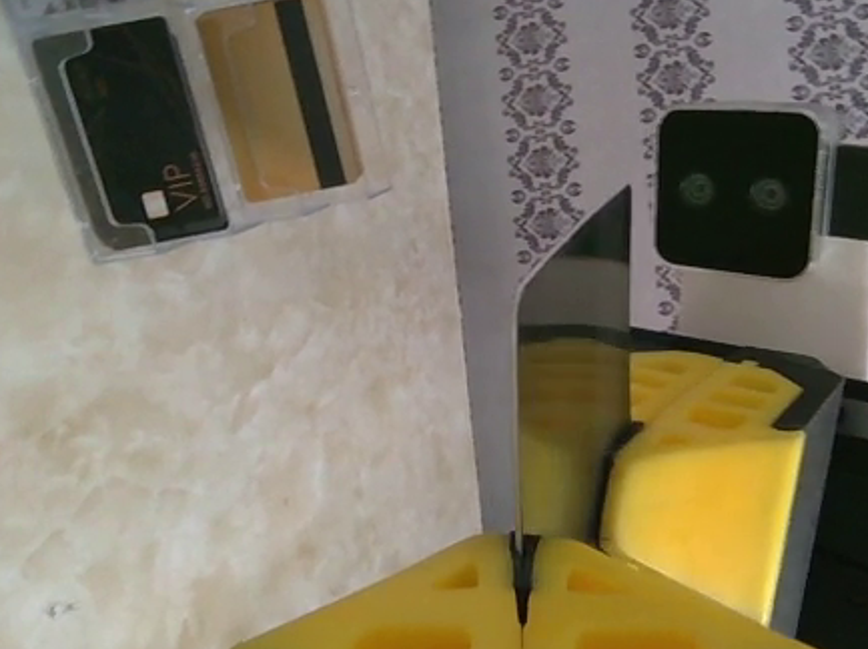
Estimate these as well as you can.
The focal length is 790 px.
Is the black VIP card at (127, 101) skinnier than 39 millimetres? Reply YES or NO. NO
Which way does the black VIP card need to move, left or right, to be horizontally centred in the photo? right
